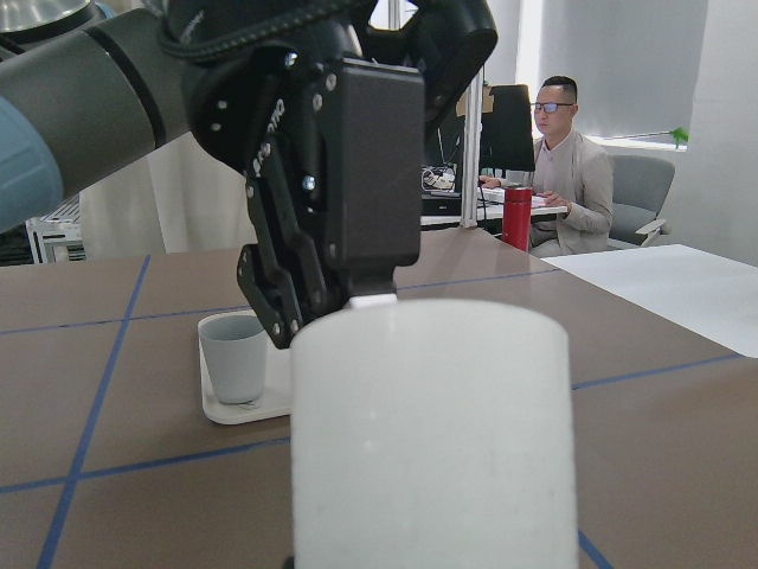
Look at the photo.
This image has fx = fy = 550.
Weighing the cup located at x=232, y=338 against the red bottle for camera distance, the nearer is the cup.
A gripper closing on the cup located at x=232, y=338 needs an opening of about 6.4 centimeters.
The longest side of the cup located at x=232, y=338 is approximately 10.3 centimeters.
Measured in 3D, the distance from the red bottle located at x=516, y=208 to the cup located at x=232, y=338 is 84.5 centimeters.
